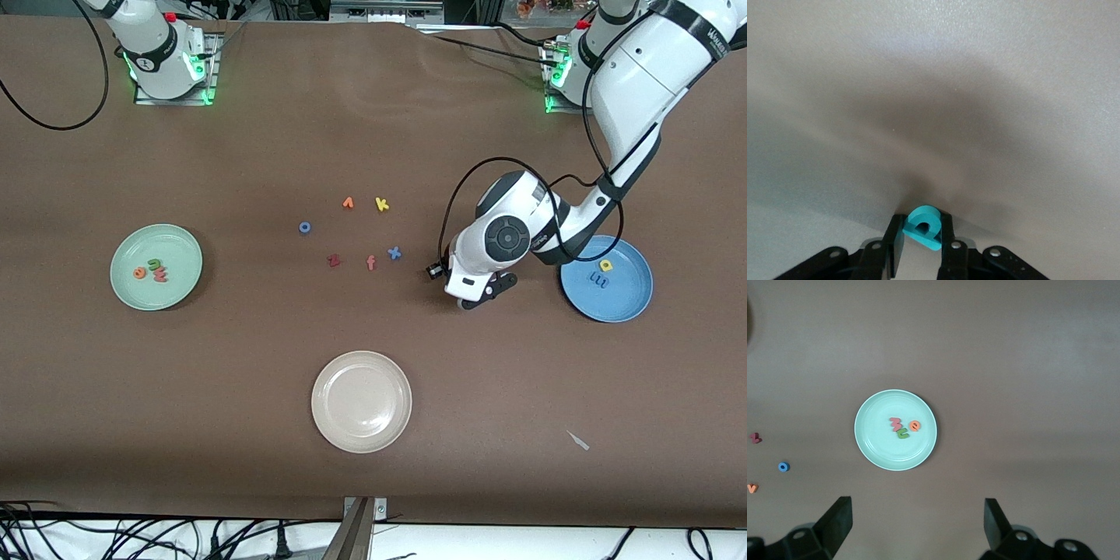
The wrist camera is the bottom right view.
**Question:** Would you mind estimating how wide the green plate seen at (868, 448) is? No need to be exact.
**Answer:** approximately 20 centimetres

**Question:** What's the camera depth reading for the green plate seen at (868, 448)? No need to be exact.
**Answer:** approximately 56 centimetres

